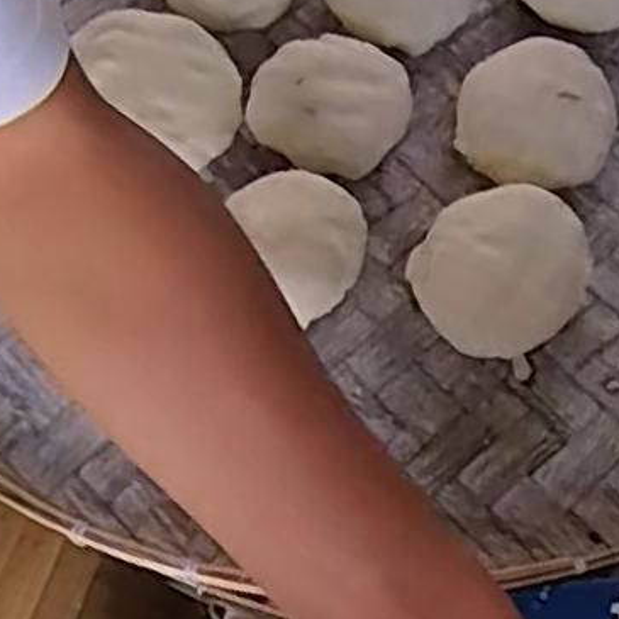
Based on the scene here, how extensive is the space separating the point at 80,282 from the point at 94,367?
1.23 inches

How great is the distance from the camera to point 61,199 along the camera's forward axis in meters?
0.359

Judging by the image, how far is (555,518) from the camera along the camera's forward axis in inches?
21.48

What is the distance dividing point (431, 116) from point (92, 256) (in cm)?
32.3

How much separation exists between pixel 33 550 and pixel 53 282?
1.570 ft

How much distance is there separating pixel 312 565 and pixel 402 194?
294mm

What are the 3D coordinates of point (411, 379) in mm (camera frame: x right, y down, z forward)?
(55, 37, 568)

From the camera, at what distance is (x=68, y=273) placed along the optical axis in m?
0.364

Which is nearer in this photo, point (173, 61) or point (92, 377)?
point (92, 377)

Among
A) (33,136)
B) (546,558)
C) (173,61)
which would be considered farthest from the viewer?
(173,61)

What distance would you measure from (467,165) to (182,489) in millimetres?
307

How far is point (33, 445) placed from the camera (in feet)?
1.827

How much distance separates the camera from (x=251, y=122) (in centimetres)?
60.0

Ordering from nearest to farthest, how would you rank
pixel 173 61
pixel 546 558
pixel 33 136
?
1. pixel 33 136
2. pixel 546 558
3. pixel 173 61

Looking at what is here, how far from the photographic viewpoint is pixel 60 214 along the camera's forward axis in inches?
14.15

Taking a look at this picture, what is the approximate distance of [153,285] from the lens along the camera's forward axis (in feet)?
1.193

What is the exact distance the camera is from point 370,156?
588 millimetres

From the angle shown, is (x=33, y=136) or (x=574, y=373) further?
(x=574, y=373)

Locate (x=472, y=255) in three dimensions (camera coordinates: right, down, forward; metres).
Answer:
(0.084, -0.028, 0.545)

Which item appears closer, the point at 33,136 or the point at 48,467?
the point at 33,136

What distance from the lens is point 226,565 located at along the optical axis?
20.77 inches

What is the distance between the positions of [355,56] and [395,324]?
0.497ft

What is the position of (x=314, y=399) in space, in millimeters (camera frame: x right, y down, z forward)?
(2, 31, 370)
